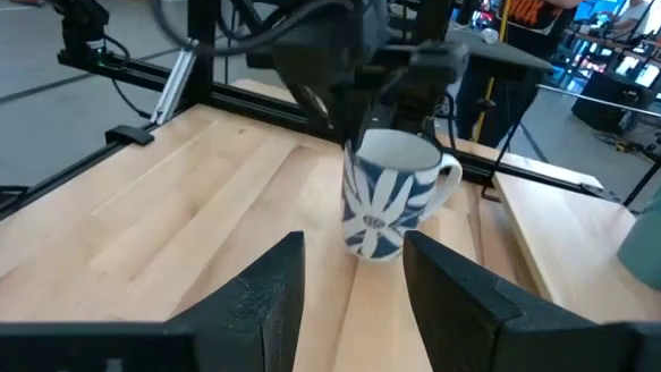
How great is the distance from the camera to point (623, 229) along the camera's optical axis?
0.488 metres

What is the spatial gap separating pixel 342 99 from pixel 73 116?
2380 millimetres

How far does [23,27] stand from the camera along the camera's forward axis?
3131 millimetres

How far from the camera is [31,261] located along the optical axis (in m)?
0.307

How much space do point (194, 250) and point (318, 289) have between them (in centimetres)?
12.7

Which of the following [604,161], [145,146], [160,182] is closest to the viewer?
[160,182]

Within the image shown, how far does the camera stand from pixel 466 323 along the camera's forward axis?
0.070 meters

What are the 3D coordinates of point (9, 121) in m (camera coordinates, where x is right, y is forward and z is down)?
(-1.722, 1.916, -0.344)

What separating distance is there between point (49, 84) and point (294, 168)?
104.62 inches

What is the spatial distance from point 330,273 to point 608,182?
3.357 m

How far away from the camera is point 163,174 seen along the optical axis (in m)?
0.449

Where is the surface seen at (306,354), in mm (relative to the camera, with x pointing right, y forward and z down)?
(-19, 294, 135)

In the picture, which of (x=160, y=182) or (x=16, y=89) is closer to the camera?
(x=160, y=182)

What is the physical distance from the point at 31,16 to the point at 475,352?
186.95 inches

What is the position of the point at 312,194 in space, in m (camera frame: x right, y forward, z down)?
(-0.024, 0.481, 0.011)

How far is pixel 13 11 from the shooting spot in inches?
134.35

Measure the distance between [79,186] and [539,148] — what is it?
355.0cm

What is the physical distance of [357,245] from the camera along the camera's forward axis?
0.372 m

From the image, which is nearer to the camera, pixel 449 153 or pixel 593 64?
pixel 449 153

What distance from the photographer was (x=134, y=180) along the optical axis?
16.80 inches

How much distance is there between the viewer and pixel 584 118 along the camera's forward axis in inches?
161.11

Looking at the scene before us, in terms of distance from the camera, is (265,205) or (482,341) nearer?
(482,341)

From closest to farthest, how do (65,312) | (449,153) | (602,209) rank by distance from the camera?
(65,312) < (602,209) < (449,153)
